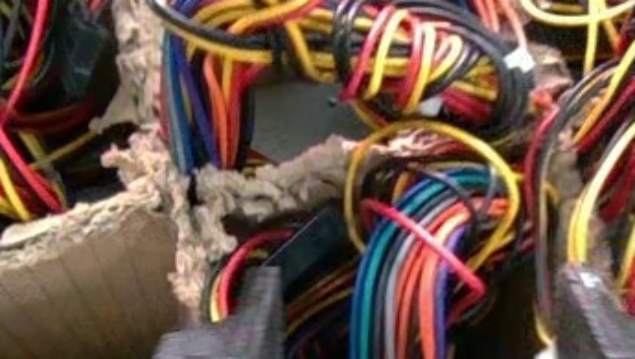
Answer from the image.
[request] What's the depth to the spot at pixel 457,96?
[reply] Around 16.5 centimeters.
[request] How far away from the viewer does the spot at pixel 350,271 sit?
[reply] Around 18.2 centimeters.
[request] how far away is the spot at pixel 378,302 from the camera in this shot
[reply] Around 16.4 centimeters.
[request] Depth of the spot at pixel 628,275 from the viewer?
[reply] Around 16.4 centimeters.
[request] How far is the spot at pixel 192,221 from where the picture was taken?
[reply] Around 17.2 centimeters.
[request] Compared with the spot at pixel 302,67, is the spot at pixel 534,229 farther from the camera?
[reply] Yes.
